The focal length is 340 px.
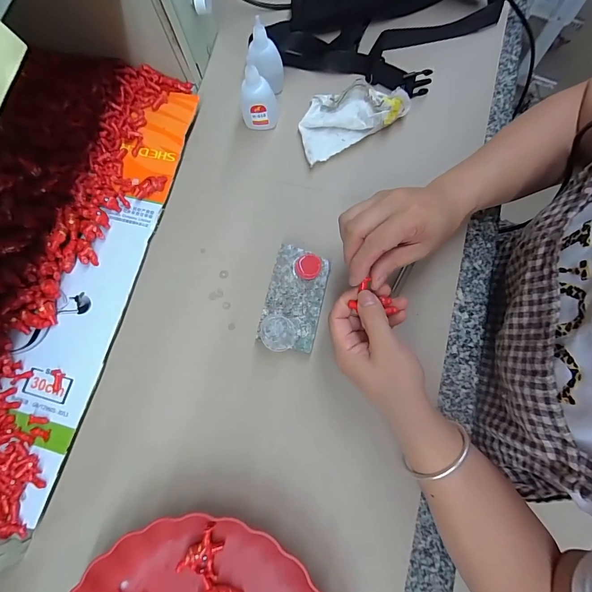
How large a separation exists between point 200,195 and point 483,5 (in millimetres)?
473

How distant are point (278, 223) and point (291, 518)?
12.85 inches

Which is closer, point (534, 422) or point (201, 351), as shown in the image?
point (534, 422)

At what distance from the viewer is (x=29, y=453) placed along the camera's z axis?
343 millimetres

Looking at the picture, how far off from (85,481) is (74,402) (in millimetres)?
80

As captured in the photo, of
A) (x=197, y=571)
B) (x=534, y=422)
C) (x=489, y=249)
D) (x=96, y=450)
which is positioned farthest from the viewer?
(x=489, y=249)

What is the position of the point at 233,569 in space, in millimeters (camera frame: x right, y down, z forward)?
(-59, 261, 321)

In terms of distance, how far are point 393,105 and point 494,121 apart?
0.14m

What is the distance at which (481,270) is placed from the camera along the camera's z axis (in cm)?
38.1

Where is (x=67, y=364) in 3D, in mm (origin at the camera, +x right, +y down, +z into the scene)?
(-249, 74, 368)

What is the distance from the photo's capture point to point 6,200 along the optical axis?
0.39 meters

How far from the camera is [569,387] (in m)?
0.23

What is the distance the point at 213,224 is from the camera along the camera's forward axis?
1.375 feet

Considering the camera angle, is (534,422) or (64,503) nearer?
(534,422)

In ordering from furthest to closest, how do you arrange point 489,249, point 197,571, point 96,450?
point 489,249, point 96,450, point 197,571

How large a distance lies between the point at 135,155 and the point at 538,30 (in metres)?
1.38

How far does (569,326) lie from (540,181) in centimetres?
19.4

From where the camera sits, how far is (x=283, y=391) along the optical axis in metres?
0.37

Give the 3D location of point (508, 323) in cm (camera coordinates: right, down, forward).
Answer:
(19.1, 2.4, 30.3)

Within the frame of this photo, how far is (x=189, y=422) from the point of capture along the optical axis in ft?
1.17

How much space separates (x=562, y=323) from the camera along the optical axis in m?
0.25

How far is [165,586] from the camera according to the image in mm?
324
